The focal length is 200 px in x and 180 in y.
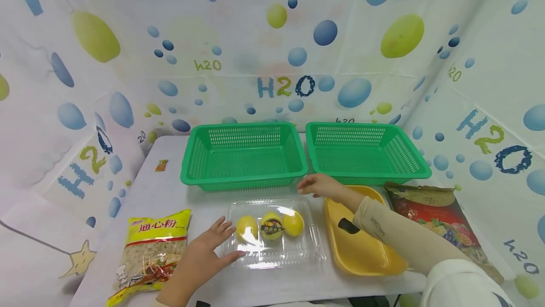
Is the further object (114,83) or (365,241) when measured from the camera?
(114,83)

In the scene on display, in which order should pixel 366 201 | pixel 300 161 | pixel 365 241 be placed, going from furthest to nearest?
pixel 300 161 → pixel 365 241 → pixel 366 201

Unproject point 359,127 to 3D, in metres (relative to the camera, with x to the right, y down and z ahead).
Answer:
(0.307, -0.105, 0.768)

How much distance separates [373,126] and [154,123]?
845mm

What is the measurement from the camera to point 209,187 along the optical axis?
61.3 centimetres

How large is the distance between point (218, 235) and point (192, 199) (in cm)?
27.1

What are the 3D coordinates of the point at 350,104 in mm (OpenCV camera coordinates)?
(280, -208, 789)

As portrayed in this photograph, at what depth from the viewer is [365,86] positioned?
73.5 cm

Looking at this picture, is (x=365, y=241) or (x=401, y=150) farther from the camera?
(x=401, y=150)

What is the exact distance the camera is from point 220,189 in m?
0.619

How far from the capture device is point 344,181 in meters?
0.659

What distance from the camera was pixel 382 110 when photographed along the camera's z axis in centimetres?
80.4

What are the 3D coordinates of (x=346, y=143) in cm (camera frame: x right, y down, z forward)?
(26.0, -4.0, 78.0)

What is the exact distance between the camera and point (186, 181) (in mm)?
524

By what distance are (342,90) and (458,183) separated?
495mm

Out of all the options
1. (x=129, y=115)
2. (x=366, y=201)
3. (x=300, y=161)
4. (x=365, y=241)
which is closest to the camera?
(x=366, y=201)

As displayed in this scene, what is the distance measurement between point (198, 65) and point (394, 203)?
2.430ft

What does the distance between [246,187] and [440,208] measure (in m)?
0.556

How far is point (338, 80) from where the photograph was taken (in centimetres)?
70.2

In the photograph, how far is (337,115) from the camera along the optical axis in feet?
2.701

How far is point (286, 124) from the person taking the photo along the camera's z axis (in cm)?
72.0

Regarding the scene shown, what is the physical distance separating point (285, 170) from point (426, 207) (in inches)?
16.55
